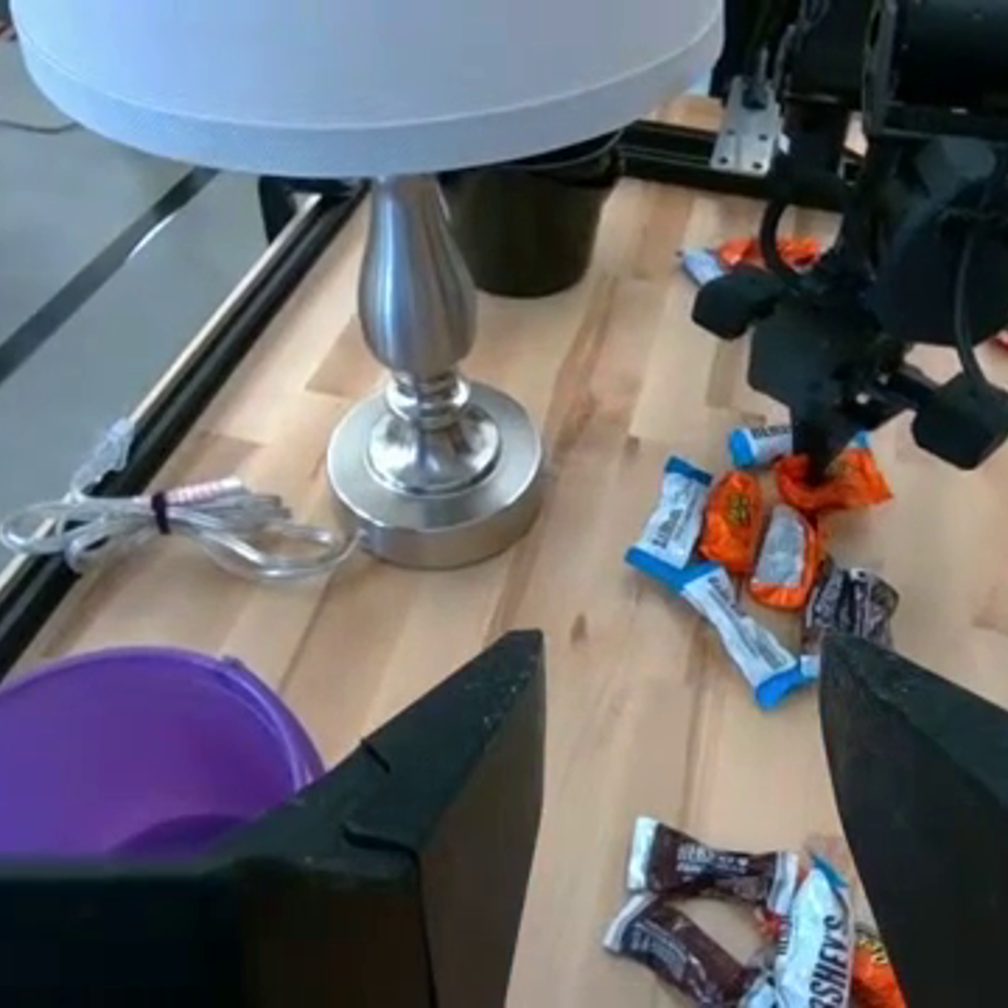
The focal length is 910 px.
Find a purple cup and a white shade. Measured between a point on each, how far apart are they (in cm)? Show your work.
Purple cup: pixel (133, 751), depth ≈ 38.0 cm
White shade: pixel (320, 88), depth ≈ 25.2 cm
Offset across the image ≈ 25.0 cm
Depth offset = 38.0 - 25.2 = 12.8 cm
Distance = √(offset across the image² + depth offset²) = √(25.0² + 12.8²) = 28.1 cm
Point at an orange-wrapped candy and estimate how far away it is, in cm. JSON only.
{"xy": [737, 499], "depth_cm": 54.7}
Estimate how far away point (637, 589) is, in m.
0.519
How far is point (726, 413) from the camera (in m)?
0.619
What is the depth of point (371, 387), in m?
0.614
